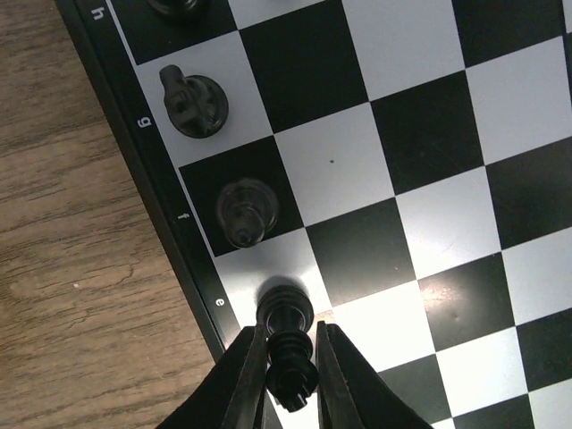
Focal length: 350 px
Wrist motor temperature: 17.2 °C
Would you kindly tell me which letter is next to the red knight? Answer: The knight is actually black, and it is next to the letter g.
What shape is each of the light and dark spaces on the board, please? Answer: Square.
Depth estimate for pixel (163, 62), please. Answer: Close to 10.2 centimetres.
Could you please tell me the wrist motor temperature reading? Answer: 17.2 °C.
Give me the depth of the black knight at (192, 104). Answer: Maybe 8.0 centimetres.
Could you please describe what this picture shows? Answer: A black gripper is reaching down to a dark chess piece at the edge of a black and white chessboard, with other dark pieces beside it and a wooden surface on the left.
